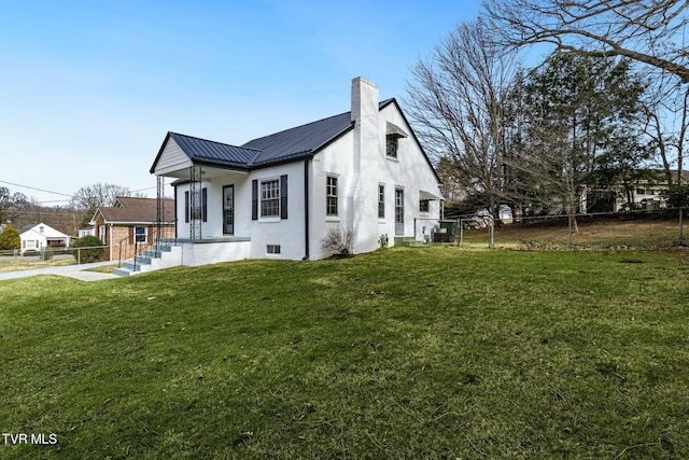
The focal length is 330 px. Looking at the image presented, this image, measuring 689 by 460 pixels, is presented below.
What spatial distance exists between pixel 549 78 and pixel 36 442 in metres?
25.9

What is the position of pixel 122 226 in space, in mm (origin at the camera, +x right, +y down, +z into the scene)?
(-16668, -242, 24797)

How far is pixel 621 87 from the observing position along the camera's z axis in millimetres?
17734

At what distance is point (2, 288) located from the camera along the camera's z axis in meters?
8.93

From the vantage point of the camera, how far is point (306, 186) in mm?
11039

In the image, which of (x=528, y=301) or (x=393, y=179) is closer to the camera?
(x=528, y=301)

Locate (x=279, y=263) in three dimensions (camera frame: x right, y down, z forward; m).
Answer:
(-2.12, 1.09, 10.77)

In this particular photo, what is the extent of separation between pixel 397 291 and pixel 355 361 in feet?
9.69

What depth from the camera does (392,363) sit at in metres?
3.29

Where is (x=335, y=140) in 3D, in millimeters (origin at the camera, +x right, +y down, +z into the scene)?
(-322, -3143, 11633)

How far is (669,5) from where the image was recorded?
599 centimetres

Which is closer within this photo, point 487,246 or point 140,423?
point 140,423

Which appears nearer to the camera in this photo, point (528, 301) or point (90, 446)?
point (90, 446)

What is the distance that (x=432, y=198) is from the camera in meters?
16.4

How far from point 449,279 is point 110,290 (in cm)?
808

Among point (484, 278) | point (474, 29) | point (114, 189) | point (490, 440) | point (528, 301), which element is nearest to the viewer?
point (490, 440)

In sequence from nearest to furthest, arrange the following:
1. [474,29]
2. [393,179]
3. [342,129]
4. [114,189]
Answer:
[342,129] < [393,179] < [474,29] < [114,189]

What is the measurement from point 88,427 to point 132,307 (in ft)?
14.3

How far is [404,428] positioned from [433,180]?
1573 centimetres

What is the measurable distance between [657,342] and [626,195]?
71.3 feet

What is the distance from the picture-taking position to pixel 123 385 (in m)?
3.23

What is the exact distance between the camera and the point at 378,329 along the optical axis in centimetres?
428

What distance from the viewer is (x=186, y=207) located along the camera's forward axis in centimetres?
1633
